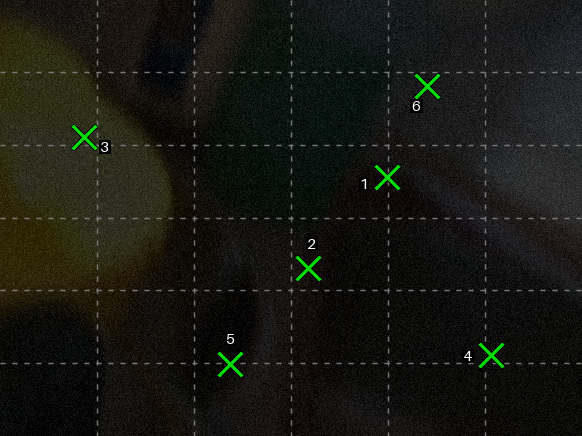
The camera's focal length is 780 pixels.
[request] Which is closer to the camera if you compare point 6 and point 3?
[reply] That would be point 3.
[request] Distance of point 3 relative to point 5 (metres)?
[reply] About 0.074 m.
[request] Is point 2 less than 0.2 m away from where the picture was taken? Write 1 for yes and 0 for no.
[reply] 0
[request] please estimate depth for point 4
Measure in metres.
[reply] 0.460 m.
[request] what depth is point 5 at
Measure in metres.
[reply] It's about 0.207 m away.
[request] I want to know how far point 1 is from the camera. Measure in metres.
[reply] Somewhere near 0.430 m.
